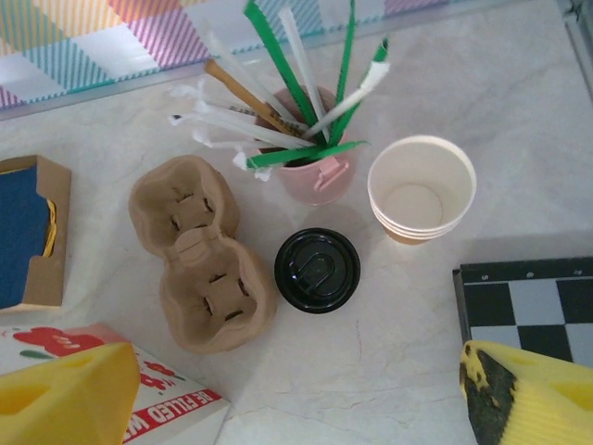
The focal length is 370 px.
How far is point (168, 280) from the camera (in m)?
0.377
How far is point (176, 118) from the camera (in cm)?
28.5
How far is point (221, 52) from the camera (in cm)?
29.2
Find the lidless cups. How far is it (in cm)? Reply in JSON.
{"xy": [422, 188], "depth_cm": 39.3}
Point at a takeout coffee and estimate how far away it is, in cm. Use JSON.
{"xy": [317, 270], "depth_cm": 40.0}
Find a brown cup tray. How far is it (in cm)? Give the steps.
Pixel: (204, 269)
Edges: (158, 166), (239, 345)
Size in pixels = √((239 − 158)² + (345 − 166)²) = 196 px
Actual size ≈ 21.5 cm
Depth = focal length × actual size ÷ size in pixels = 370 × 21.5 ÷ 196 = 40.6 cm
